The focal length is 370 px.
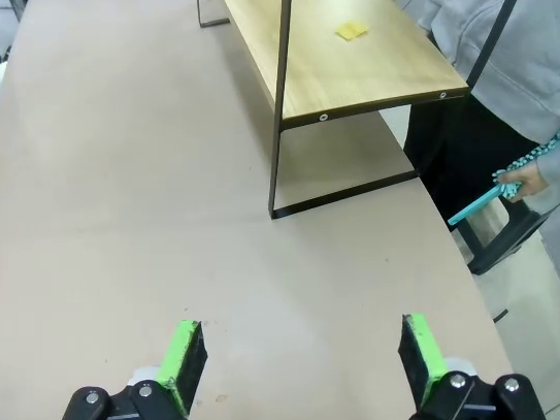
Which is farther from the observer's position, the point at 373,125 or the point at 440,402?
the point at 373,125

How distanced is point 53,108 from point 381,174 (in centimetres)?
49.7

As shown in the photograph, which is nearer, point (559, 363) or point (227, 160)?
point (227, 160)

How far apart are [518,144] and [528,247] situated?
43.38 inches

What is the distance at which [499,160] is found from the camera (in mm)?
636

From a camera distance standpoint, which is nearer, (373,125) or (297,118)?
(297,118)

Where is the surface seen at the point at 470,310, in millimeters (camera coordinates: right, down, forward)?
(220, 115, 381)

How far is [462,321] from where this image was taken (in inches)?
14.72

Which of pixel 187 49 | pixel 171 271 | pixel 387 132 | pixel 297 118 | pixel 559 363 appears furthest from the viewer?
pixel 559 363

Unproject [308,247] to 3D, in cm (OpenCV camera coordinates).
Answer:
(3.2, 4.1, 40.9)

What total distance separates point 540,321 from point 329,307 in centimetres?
140.4

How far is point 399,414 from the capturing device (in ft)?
1.065

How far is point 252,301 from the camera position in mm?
376

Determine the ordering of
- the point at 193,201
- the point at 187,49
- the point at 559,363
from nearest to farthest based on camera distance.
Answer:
the point at 193,201 < the point at 187,49 < the point at 559,363

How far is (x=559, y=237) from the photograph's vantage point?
1456mm

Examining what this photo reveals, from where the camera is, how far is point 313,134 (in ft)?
1.596

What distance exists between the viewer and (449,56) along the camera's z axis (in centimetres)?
57.9

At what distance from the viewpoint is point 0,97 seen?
0.507 m

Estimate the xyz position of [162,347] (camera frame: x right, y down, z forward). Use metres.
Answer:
(-0.119, 0.139, 0.347)

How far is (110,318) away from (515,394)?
0.375 metres

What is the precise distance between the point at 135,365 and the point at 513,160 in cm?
70.5

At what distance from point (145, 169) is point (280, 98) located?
0.249 m

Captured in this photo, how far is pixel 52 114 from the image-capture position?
0.487 m
